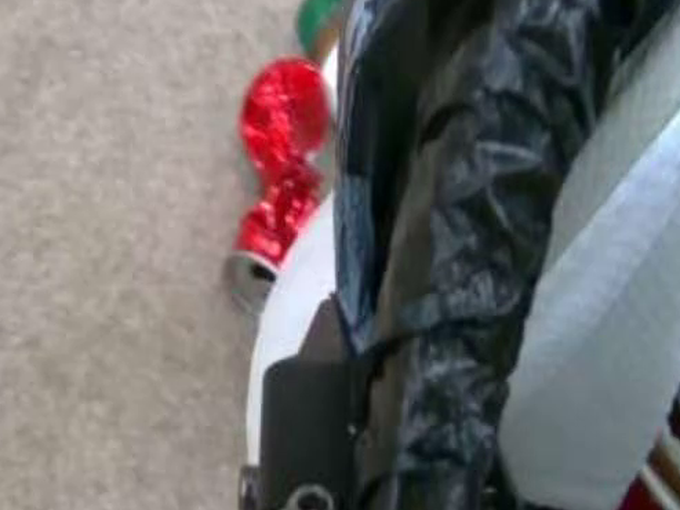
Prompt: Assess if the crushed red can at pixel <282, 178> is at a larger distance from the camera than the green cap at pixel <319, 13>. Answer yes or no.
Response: No

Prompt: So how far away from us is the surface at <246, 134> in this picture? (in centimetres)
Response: The depth is 41.7 centimetres.

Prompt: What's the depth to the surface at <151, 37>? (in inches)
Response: Its depth is about 17.6 inches.

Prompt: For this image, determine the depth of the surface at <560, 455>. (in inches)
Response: Roughly 4.9 inches.

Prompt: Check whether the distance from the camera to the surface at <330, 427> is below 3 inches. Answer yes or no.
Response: No

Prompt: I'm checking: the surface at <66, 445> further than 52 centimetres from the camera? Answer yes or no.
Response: No

